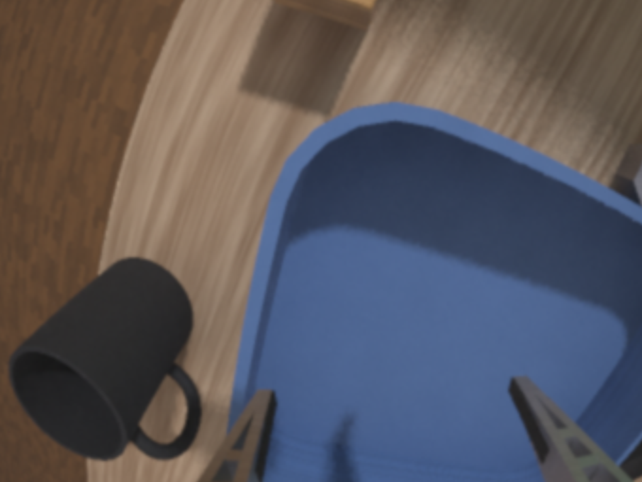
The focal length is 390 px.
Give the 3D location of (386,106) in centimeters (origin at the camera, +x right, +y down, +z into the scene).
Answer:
(2.3, -4.9, 13.7)

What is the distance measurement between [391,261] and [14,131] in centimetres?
117.1

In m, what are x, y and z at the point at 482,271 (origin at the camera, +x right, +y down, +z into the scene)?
(0.096, 0.017, 0.220)

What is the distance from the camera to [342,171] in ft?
0.681

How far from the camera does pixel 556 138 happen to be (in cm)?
19.2

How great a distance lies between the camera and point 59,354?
0.142m

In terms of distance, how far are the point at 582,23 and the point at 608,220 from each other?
0.402 ft

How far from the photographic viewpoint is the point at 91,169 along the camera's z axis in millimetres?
889

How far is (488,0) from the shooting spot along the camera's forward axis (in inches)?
6.73

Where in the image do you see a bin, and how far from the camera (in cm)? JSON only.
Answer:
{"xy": [452, 314], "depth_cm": 23.1}

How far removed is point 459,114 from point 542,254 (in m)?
0.099

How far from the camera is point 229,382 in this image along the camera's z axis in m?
0.267

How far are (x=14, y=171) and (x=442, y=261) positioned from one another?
120.9 centimetres

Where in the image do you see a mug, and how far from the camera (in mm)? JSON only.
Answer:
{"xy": [114, 358], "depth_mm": 162}

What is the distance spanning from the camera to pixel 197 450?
298mm

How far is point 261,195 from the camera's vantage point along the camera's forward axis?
21.9 cm
